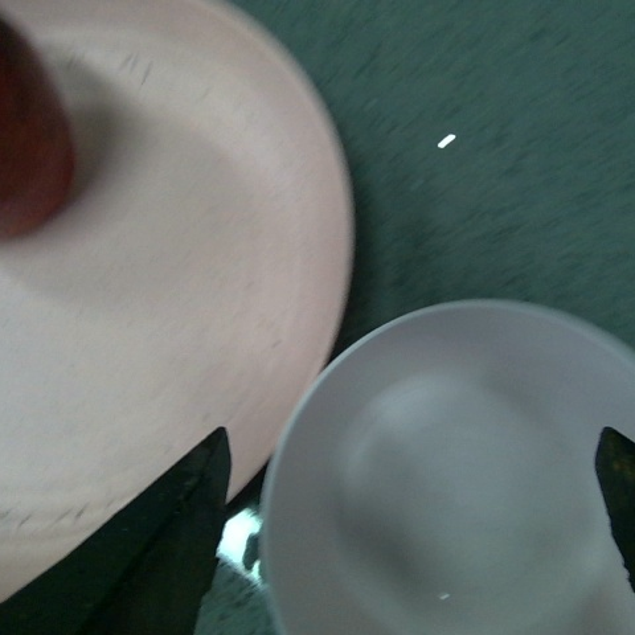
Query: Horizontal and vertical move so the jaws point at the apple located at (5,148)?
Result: left by 121 mm; up by 35 mm
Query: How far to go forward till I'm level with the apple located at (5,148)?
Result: 95 mm
